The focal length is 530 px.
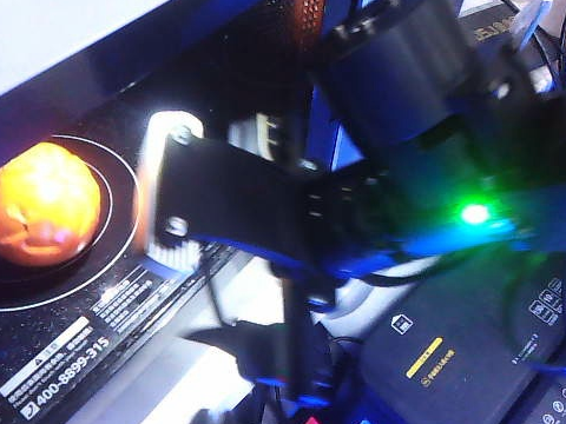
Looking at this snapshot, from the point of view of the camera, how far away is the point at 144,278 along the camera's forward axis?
355 mm

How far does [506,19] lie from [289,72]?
361 mm

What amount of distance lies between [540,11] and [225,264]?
376 millimetres

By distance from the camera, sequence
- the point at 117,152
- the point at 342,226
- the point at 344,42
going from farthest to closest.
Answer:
the point at 117,152
the point at 342,226
the point at 344,42

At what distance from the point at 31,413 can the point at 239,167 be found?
0.620 ft

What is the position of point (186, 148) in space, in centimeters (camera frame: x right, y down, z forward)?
(-4.1, -2.7, 22.7)

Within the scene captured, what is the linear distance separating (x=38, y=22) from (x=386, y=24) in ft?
0.362

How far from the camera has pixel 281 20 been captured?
12.28 inches

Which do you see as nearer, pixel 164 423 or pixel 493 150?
pixel 493 150

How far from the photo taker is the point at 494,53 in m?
0.186

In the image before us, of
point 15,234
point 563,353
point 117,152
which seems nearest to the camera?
point 15,234

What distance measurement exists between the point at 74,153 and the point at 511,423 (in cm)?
48.5

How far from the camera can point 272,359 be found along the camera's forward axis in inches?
10.19

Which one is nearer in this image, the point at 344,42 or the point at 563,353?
the point at 344,42

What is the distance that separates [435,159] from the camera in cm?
20.2

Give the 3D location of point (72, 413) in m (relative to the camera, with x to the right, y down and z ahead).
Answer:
(-0.122, 0.117, 0.309)

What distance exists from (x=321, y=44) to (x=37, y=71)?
0.109 meters

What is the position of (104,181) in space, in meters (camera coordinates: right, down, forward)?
(-0.133, -0.022, 0.395)

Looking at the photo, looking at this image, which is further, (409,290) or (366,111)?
(409,290)

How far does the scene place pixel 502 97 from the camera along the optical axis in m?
0.181

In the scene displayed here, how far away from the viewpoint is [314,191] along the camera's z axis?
0.845ft

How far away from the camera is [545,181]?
0.186 m

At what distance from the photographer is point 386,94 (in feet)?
0.621
